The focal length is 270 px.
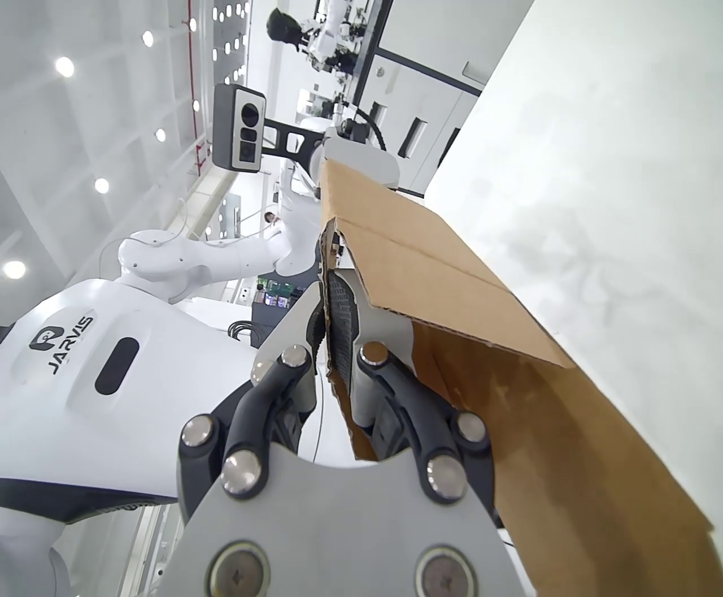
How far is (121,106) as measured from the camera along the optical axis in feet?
13.216

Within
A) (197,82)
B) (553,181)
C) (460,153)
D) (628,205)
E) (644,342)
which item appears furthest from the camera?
(197,82)

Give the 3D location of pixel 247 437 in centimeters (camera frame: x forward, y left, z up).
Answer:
(6.4, 2.4, -3.4)

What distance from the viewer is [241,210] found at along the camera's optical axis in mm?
6251

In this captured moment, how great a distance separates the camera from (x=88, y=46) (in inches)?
125.42

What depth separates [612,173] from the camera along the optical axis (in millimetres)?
246

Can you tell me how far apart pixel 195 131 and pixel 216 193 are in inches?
58.17

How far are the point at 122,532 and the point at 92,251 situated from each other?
14.163 ft

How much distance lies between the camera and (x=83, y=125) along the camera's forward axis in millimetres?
3527

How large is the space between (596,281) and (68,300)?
592 millimetres

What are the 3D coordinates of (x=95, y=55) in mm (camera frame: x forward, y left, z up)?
(3340, 3523, 3328)

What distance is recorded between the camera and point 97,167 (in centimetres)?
394.3

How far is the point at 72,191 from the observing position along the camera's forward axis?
3653mm

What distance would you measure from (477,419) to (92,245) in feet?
19.809

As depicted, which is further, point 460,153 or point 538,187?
point 460,153

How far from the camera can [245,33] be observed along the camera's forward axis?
4810mm

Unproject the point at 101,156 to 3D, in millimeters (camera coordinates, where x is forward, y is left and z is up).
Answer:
(3965, 3835, 2132)

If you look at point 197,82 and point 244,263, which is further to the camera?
point 197,82

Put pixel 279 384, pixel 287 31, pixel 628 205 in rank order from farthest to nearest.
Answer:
pixel 287 31, pixel 628 205, pixel 279 384

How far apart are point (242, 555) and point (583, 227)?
0.364 metres

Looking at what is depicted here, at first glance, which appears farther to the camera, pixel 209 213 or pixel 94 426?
pixel 209 213

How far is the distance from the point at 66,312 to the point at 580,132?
2.083 feet

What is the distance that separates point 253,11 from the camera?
14.447 ft
